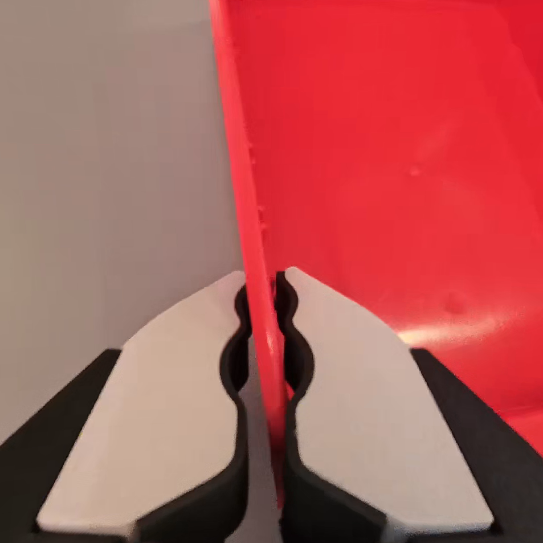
Q: Which is the more distant of the red bin at x=465, y=175 and the spot at pixel x=429, y=383?
A: red bin at x=465, y=175
Q: Along the viewing direction, how far away is the spot at pixel x=62, y=188 in inches? Just the number.
A: 9.1
Q: Where along the depth axis is the spot at pixel x=162, y=509, counting from the camera in inches? Just the number.
A: 2.4
Q: Of the two, the spot at pixel x=52, y=47 and the spot at pixel x=119, y=266, which one is farther back?
A: spot at pixel x=52, y=47
Q: Could you tell me how far apart the spot at pixel x=429, y=383 and the red bin at x=465, y=175 really are in inches? Just the number.
A: 7.7
Q: What distance is the spot at pixel x=200, y=352 from the camera at in inches? Just the number.
A: 3.6
Q: What's the spatial distance between the spot at pixel x=188, y=387 and the spot at pixel x=62, y=188 in inches? Just the number.
A: 7.2
Q: Find the distance between the spot at pixel x=188, y=387 and the camera. Measure in inches. Just the number.
A: 3.3
